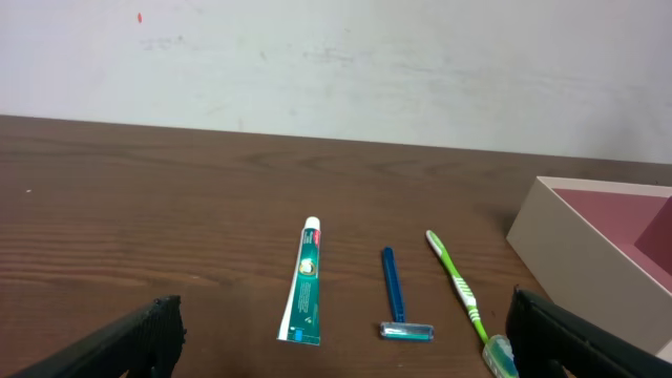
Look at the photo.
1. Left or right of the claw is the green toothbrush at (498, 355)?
Right
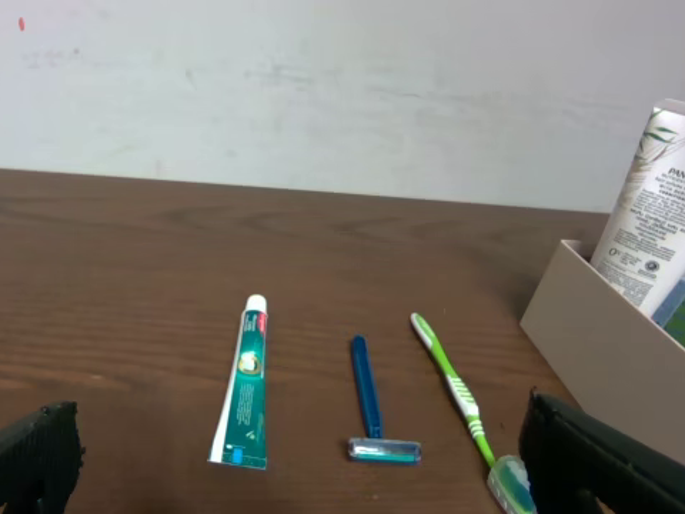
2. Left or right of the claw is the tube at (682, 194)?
Right
